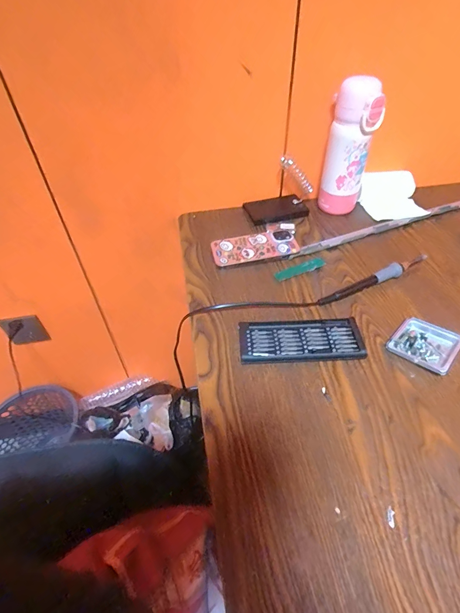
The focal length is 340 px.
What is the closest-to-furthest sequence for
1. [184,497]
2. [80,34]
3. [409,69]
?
[80,34]
[184,497]
[409,69]

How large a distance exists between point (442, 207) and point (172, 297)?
2.159ft

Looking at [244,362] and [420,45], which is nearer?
[244,362]

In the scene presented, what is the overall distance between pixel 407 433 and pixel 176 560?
0.325 meters

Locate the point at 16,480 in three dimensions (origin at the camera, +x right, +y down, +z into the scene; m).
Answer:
(-0.310, 0.253, 0.488)

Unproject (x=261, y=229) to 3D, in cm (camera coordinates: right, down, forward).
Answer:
(5.8, -14.3, 62.3)

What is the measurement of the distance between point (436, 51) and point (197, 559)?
892 mm

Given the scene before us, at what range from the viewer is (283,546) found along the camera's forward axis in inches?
11.42

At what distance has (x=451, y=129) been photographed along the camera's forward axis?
2.275ft

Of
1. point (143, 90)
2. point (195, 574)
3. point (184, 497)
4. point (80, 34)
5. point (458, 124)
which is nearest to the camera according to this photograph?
point (80, 34)

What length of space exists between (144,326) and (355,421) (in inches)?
29.66

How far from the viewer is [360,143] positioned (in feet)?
1.774

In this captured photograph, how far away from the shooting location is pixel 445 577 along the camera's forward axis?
10.74 inches

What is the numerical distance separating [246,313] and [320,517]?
0.846 feet

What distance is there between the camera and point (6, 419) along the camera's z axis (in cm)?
97.2

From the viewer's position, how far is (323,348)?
1.371 ft

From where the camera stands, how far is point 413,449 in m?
0.343

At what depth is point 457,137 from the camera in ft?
2.294

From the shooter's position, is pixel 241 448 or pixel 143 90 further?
pixel 143 90

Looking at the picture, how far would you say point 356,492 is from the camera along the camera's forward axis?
319 mm

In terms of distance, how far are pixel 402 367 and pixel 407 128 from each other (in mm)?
549

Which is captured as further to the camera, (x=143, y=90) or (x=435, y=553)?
(x=143, y=90)

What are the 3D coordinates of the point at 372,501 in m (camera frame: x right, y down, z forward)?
(0.132, 0.181, 0.312)
